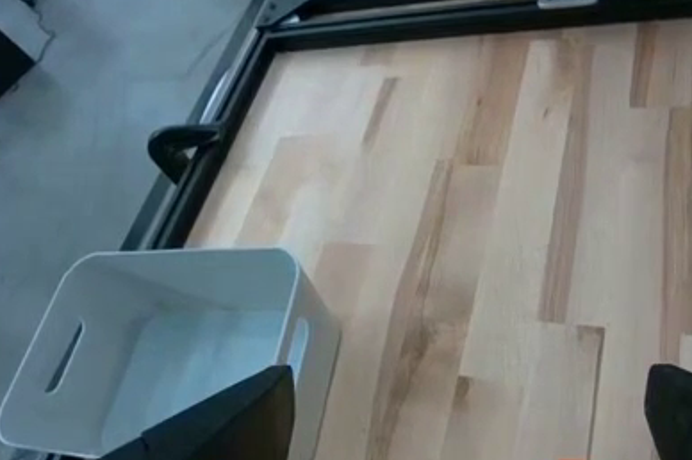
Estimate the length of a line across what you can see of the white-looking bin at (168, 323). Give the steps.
Physical span ≈ 20.9 cm
Edges: (35, 336), (331, 370)
Apparent span = √((331 − 35)² + (370 − 336)²) = 298 px
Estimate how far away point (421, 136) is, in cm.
48.6
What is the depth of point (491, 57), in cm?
50.7
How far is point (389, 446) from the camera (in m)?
0.366
